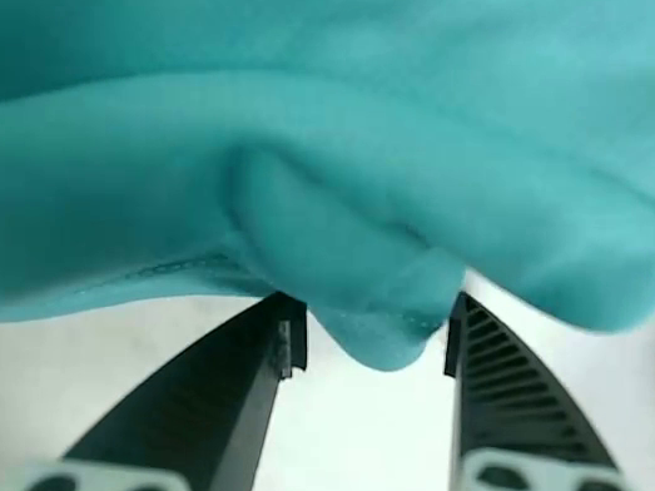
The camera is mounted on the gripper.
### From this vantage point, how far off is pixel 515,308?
117 mm

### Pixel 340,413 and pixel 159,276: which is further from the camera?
Pixel 340,413

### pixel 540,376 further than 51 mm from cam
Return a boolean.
True

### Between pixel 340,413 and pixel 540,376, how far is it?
61 mm

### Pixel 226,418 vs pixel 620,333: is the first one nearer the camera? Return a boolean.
True

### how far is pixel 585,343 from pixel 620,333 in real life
7 mm

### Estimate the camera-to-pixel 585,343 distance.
121 mm

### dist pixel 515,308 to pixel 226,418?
62 mm

